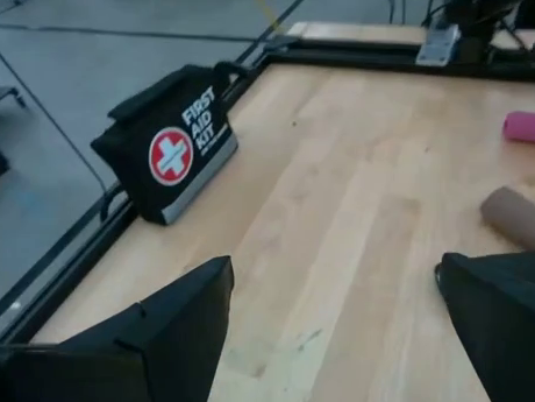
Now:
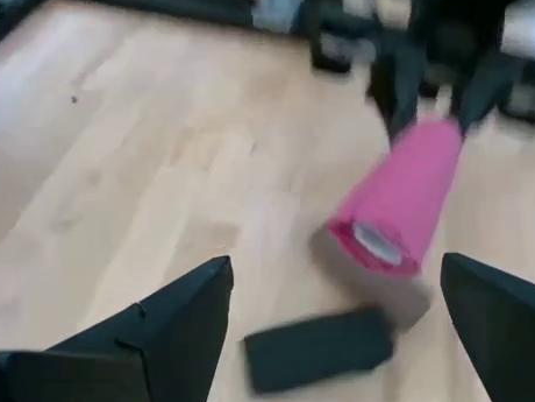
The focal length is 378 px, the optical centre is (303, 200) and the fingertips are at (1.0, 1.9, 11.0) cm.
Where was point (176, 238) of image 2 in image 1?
[375, 208]
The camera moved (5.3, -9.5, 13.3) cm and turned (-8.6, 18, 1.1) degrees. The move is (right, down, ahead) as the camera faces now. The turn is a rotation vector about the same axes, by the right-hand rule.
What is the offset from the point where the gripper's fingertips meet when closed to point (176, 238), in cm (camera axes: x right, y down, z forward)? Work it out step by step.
Match in image 1: (375, 208)
Lens distortion: small
With the camera's turn undone = (375, 208) rotated by (8.6, -18, -1.1) degrees = (255, 150)
Parallax in y = 150 - 238 = -88 px
Pixels from centre = 150 - 200 = -50 px
Depth = (focal length × move down - pixels from centre × move ahead) / parallax = (378 × (-9.5) - (-50) × 13.3) / (-88) = (-3591 - (-665)) / (-88) = -2926 / (-88) = 33.2 cm
Right of the camera = (x - centre x) × depth / focal length = (176 - 303) × 33.2 / 378 = -11.2 cm
Down from the camera = (y - centre y) × depth / focal length = (238 - 200) × 33.2 / 378 = 3.3 cm
Offset = (right, down, depth) - fingertips = (-11.2, 3.3, 33.2) - (1.0, 1.9, 11.0) = (-12.2, 1.4, 22.2) cm
Between the fingers? no
